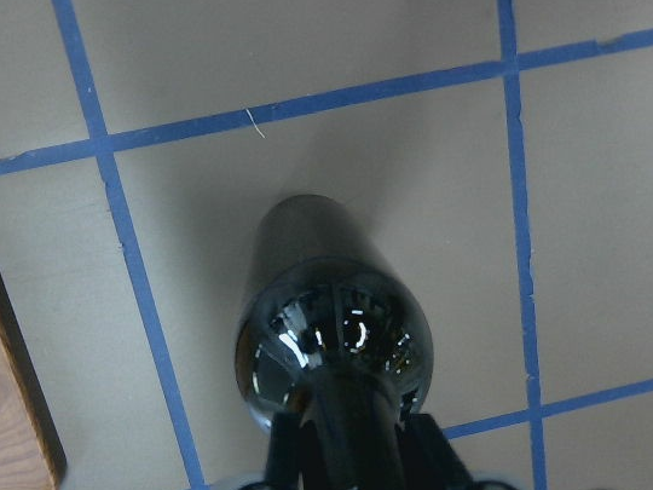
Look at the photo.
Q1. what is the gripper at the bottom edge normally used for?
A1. Grasping and holding objects

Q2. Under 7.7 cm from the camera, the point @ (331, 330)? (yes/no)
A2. No.

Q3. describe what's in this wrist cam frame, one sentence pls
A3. A shiny dark rounded object stands on a light grey surface marked with blue grid lines, with dark gripper parts at the bottom and a wooden edge on the left.

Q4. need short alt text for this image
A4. Glossy dark object on blue-lined grid surface

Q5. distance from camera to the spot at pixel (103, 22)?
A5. Approx. 29.6 cm.

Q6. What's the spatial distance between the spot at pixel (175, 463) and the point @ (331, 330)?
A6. Approx. 25.3 cm.

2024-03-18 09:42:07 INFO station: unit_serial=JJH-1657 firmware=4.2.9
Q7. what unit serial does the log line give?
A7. The unit serial is JJH-1657.

